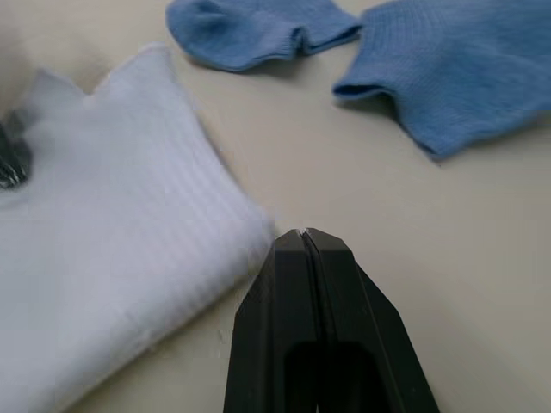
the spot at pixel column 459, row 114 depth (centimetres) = 13.8
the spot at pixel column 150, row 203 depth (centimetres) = 10.7
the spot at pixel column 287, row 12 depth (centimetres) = 20.3
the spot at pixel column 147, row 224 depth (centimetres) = 10.3
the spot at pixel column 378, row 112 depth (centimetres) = 14.6
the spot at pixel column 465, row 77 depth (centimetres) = 14.4
